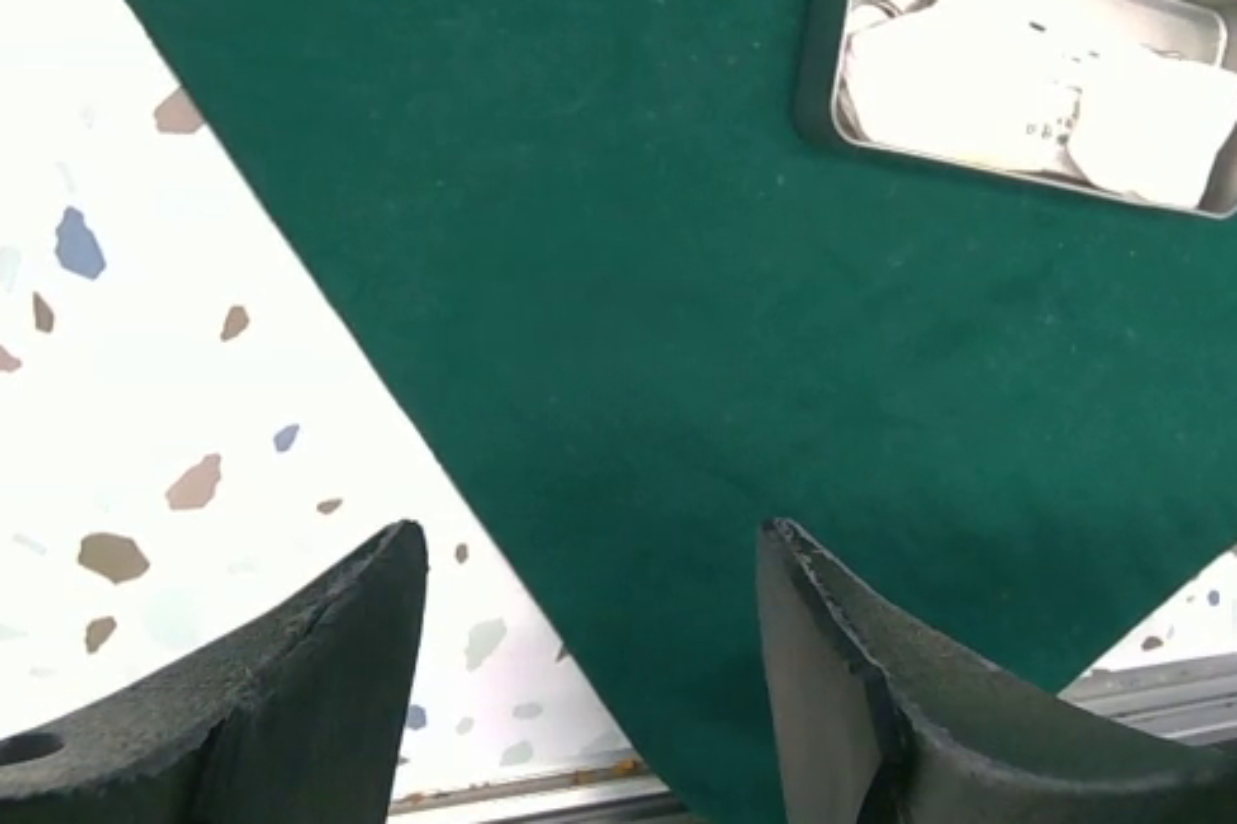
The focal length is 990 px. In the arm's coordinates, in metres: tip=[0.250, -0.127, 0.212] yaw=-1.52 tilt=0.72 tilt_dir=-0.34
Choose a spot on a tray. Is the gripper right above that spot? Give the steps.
Tray: at (1038, 44)
Going straight down, the gripper lands at: (428, 338)
Gap right in the image ≈ 0.232 m
Gap up in the image ≈ 0.106 m
Image right, in the arm's axes = (cos(yaw), sin(yaw)) = (cos(-1.52), sin(-1.52)) = (0.051, -0.999)
Image up, in the arm's axes = (-sin(yaw), cos(yaw)) = (0.999, 0.051)
Move = gap right × image right + gap up × image up = 0.232 × (0.051, -0.999) + 0.106 × (0.999, 0.051) = (0.118, -0.226) m
New position = tip + move = (0.250, -0.127) + (0.118, -0.226) = (0.368, -0.353) m
Distance to move = √(0.118² + (-0.226)²) = 0.255 m
Lined up (within 0.02 m)? 0.255 ≥ 0.02, so no
